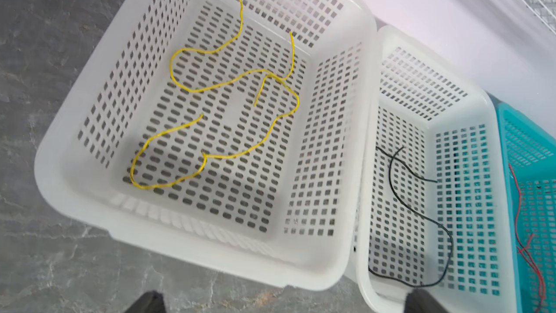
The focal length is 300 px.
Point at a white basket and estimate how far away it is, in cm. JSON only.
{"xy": [258, 220], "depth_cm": 35.6}
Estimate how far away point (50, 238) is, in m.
0.269
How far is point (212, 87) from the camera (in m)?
0.370
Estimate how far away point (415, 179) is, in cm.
50.5
